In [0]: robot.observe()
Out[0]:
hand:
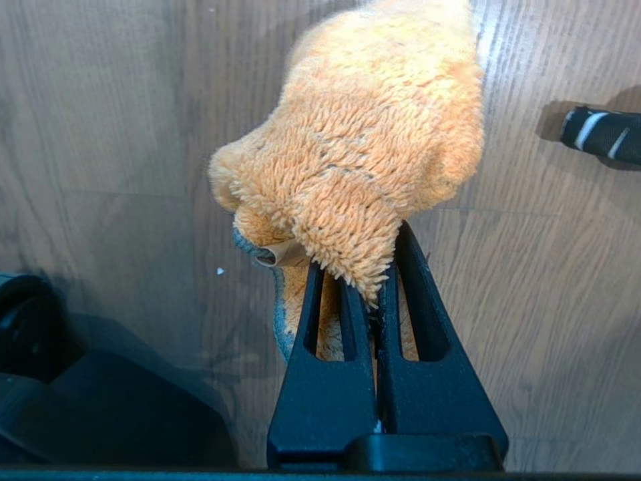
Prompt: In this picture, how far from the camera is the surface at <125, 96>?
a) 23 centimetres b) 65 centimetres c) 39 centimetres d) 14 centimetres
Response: c)

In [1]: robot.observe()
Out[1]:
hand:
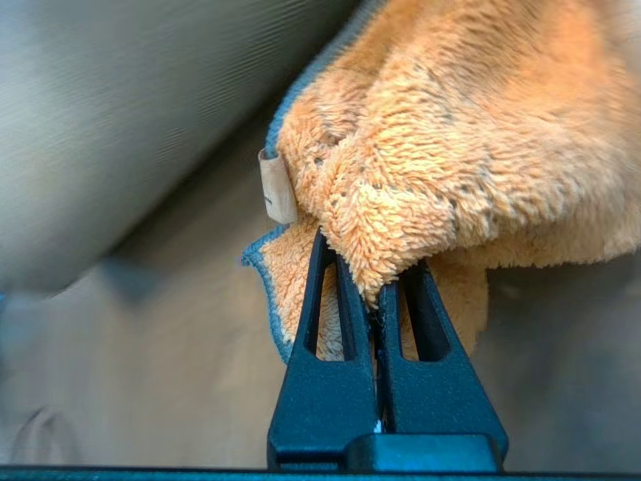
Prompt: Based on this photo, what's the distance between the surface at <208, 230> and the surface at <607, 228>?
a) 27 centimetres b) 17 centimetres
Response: a)

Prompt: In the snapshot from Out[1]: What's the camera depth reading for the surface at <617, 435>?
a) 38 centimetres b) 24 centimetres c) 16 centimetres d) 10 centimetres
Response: c)

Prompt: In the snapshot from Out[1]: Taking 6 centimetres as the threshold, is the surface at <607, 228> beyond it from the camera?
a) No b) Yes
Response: b)

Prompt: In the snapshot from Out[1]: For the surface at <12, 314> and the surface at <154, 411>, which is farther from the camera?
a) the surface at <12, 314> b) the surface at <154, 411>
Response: a)

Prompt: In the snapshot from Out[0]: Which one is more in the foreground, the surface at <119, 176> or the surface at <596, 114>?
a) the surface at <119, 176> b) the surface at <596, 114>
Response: b)

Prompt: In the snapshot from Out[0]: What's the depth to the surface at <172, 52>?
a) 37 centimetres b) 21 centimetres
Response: a)

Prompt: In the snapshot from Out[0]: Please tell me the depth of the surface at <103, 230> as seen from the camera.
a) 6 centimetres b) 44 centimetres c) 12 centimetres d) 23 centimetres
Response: b)

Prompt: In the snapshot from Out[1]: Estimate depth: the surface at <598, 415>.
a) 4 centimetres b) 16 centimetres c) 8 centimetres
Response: b)

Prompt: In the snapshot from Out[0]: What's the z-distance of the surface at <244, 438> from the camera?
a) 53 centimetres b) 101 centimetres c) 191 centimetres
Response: a)

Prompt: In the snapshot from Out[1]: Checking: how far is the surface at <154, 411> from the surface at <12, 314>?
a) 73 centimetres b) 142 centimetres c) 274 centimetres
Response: a)

